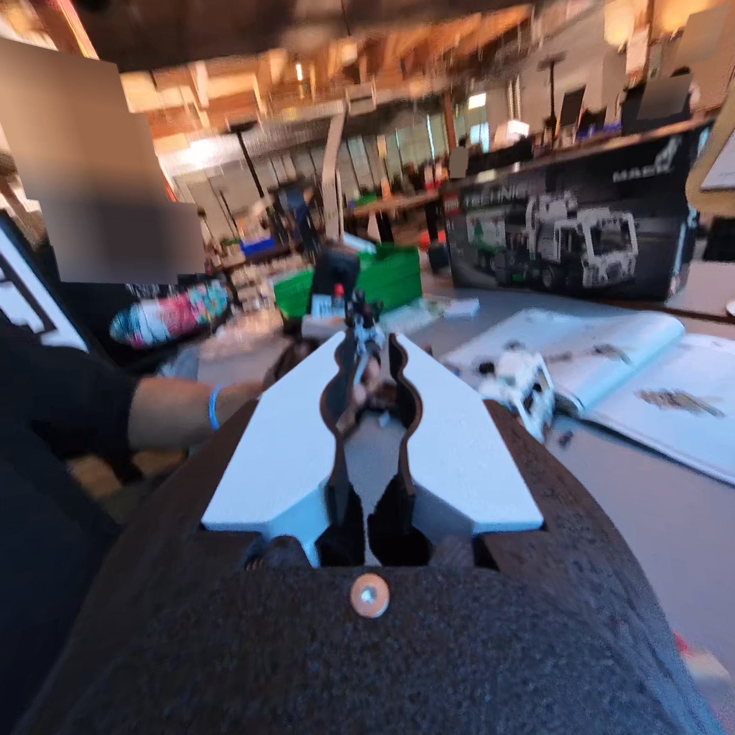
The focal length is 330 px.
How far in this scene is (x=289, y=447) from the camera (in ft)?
0.262

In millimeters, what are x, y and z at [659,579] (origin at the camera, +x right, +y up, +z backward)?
(161, -117, -176)

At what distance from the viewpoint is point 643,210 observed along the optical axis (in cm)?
38.1

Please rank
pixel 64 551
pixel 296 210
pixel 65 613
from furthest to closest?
pixel 296 210 → pixel 64 551 → pixel 65 613

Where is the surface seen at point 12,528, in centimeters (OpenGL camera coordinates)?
(-24.8, -11.3, -23.6)

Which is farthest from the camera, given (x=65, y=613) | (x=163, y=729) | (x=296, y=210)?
(x=296, y=210)

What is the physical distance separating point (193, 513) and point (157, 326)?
1079 mm

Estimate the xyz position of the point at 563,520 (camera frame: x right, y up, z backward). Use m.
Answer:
(0.038, -0.030, -0.063)

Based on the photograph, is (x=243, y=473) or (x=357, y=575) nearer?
(x=357, y=575)

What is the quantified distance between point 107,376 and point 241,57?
476.0 centimetres

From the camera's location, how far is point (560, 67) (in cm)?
483.9

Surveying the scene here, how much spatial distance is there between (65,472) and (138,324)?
2.506 ft

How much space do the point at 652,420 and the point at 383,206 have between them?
368.5 centimetres

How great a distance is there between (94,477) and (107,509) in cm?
93.3

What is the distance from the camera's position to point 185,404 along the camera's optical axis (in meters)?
0.424

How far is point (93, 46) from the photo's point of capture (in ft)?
9.915

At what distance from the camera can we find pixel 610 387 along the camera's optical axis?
0.298 m

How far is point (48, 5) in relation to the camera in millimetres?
2637

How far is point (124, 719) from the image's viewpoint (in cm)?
3.9

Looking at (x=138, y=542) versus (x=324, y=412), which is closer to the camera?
(x=138, y=542)

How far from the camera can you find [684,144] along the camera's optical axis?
33.1 centimetres

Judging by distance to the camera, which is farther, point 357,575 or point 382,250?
point 382,250

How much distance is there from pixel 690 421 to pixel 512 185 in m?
0.399
